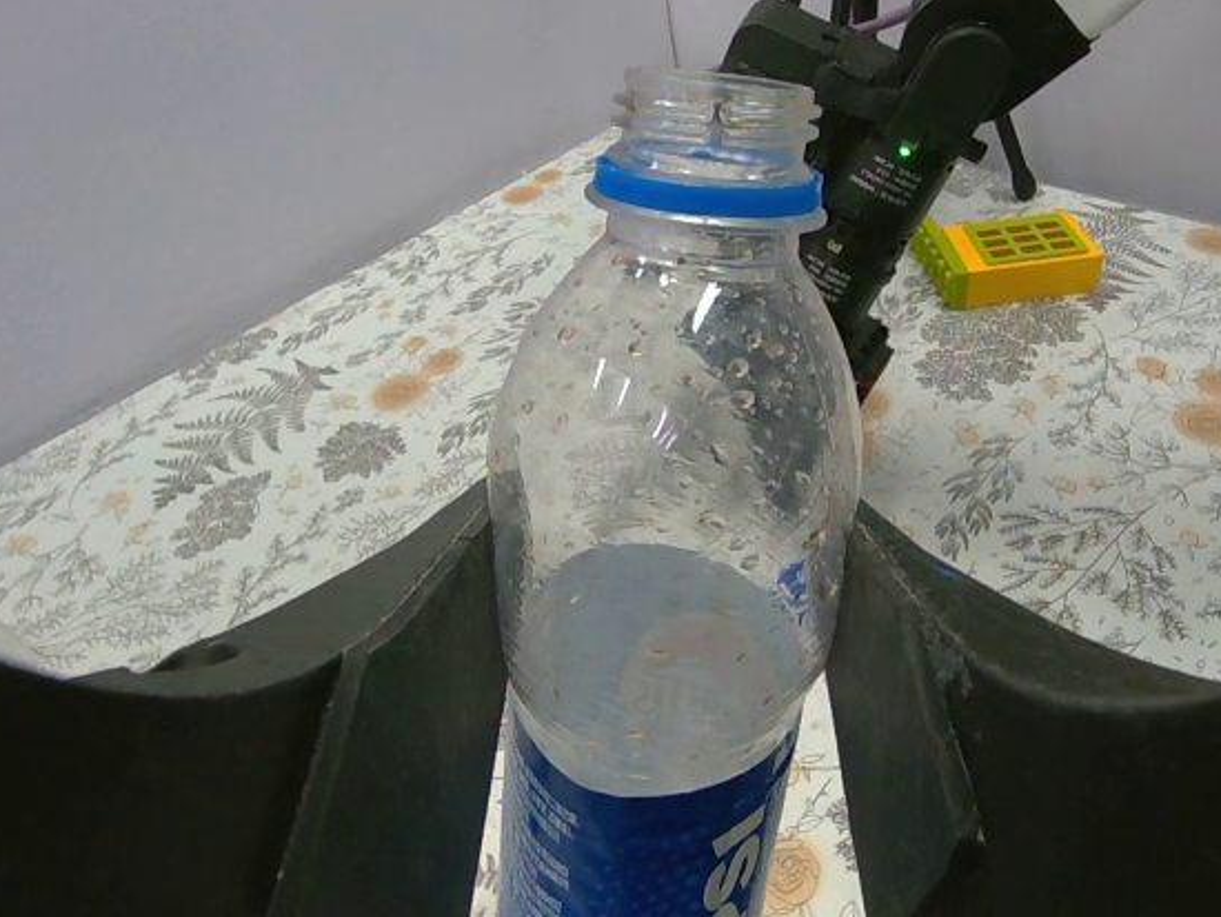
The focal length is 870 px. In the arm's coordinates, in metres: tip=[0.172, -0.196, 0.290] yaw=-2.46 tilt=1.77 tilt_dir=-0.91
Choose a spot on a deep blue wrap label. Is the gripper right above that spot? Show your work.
Deep blue wrap label: pixel (584, 851)
Going straight down, the gripper lands at: (669, 497)
Offset right in the image ~ -0.014 m
Offset up in the image ~ -0.049 m
Image right, in the arm's axes = (cos(yaw), sin(yaw)) = (cos(-2.46), sin(-2.46)) = (-0.777, -0.630)
Image up, in the arm's axes = (-sin(yaw), cos(yaw)) = (0.630, -0.777)
Move = offset right * image right + offset up * image up = -0.014 * (-0.777, -0.630) + (-0.049) * (0.630, -0.777) = (-0.020, 0.047) m
Target = tip + move = (0.172, -0.196) + (-0.020, 0.047) = (0.152, -0.149) m
Distance to move = sqrt((-0.020)**2 + 0.047**2) = 0.051 m
Lined up (within 0.02 m)? 0.051 >= 0.02, so no
